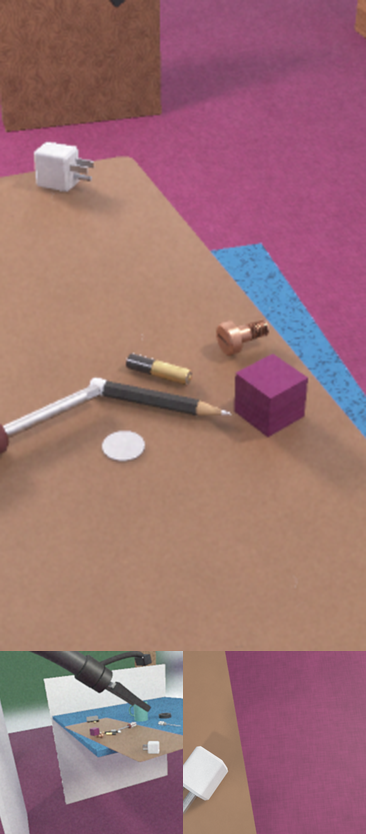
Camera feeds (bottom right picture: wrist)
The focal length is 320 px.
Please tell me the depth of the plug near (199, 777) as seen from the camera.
23.5 cm
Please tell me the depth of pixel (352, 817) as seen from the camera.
103.3 cm
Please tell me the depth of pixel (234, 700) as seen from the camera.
114.4 cm
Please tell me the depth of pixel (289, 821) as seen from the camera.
102.8 cm
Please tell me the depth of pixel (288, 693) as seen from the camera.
115.2 cm
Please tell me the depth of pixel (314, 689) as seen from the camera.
115.7 cm
